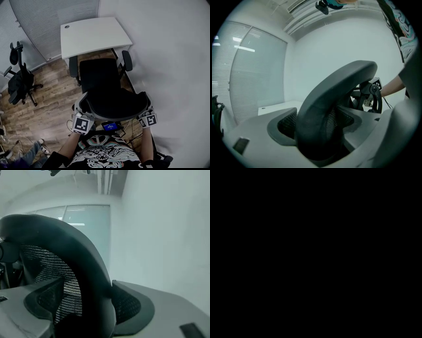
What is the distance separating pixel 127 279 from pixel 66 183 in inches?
118.92

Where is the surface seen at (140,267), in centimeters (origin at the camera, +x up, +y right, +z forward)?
(-15.9, 40.4, 82.5)

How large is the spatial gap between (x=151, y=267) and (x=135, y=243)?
1.365ft

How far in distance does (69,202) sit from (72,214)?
0.407 metres

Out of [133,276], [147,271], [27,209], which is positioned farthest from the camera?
[27,209]

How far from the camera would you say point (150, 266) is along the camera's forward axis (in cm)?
64.8

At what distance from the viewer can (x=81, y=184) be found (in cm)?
140.5

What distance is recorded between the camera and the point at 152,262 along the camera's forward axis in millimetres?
626

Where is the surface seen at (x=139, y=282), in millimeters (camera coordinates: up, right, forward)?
(-325, 397, 798)

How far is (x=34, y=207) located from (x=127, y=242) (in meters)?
2.763

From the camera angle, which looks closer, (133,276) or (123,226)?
(133,276)

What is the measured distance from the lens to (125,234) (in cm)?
130.9

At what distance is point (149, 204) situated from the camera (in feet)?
1.945

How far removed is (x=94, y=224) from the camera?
1349 mm

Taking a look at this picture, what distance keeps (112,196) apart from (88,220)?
2.926 ft

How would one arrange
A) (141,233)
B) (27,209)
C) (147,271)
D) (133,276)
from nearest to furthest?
1. (147,271)
2. (141,233)
3. (133,276)
4. (27,209)

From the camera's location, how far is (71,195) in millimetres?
1352

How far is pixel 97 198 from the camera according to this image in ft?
4.593

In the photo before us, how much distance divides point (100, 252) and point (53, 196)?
2087mm

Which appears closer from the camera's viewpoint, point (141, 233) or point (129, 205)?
point (141, 233)

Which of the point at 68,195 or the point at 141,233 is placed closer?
the point at 141,233

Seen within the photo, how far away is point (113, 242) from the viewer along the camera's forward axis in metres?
1.339

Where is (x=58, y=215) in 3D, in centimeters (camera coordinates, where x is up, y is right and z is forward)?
(88.6, -105.8, 128.4)
